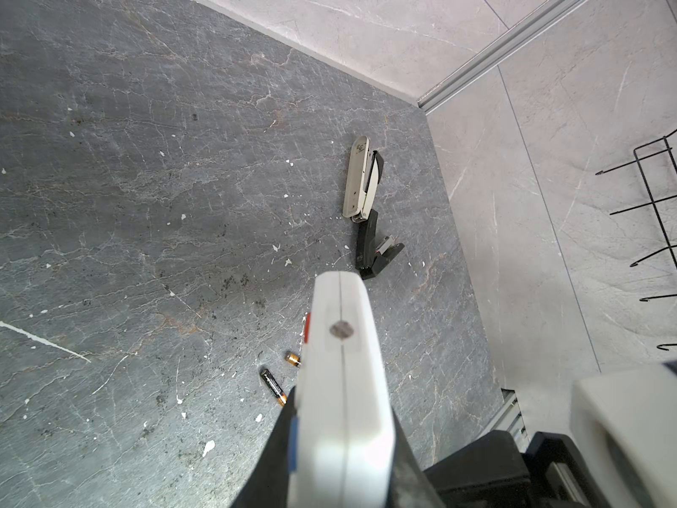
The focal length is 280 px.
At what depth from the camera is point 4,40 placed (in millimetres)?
243

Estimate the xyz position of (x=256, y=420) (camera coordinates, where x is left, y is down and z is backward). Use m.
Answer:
(0.088, 0.166, -0.313)

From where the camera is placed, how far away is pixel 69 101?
0.26 m

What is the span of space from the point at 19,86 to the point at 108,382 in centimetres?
25.5

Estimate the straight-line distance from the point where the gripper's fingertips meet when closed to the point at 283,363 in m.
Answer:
0.27

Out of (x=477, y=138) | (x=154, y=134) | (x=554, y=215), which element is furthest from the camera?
(x=477, y=138)

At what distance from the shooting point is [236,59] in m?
0.40

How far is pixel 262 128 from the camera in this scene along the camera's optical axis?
39.9cm

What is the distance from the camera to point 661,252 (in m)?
0.50

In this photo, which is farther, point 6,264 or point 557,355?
point 557,355

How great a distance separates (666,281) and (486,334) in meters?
0.34

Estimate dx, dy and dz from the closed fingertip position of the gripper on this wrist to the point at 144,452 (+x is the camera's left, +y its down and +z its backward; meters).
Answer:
(0.165, 0.111, -0.154)

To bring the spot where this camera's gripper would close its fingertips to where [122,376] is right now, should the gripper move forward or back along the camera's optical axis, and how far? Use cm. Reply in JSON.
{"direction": "forward", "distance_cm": 15.4}

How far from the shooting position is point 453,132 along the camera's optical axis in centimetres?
75.8

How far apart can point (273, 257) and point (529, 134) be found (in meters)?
0.63

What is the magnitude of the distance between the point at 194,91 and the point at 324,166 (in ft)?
0.66

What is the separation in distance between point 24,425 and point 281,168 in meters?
0.34

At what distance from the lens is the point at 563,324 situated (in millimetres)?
620

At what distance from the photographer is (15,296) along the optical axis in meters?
0.22

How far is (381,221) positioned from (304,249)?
18.7cm

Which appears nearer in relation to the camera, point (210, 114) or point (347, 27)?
point (210, 114)

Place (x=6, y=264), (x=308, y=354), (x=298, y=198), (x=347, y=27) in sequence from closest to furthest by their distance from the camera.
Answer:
(x=308, y=354), (x=6, y=264), (x=298, y=198), (x=347, y=27)

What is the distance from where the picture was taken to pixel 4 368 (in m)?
0.21

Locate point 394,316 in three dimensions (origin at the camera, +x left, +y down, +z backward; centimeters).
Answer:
(-9.6, 9.9, -49.3)

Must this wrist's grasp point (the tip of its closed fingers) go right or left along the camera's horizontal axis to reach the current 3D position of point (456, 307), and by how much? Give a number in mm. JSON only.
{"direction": "right", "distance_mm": 256}

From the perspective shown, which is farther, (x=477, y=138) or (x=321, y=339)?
(x=477, y=138)

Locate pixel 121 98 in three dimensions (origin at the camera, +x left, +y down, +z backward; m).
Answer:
(0.230, -0.154, -0.293)
